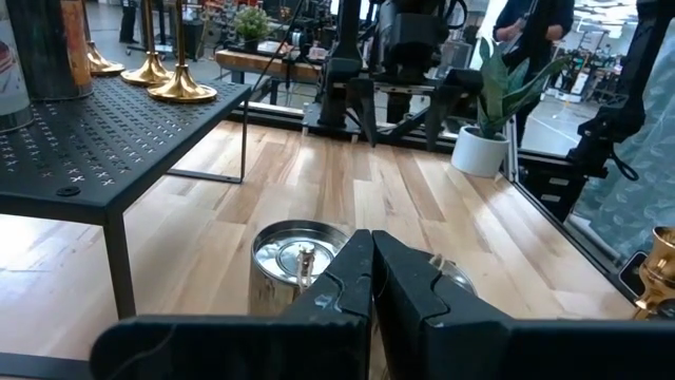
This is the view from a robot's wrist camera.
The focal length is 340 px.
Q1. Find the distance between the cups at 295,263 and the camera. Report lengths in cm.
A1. 22.8

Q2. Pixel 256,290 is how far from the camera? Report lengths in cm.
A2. 22.1

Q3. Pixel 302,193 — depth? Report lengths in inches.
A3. 19.3

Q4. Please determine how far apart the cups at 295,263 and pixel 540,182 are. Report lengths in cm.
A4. 78.9

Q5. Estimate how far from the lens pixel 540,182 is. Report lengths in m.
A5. 0.821

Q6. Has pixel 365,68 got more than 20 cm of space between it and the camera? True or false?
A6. true

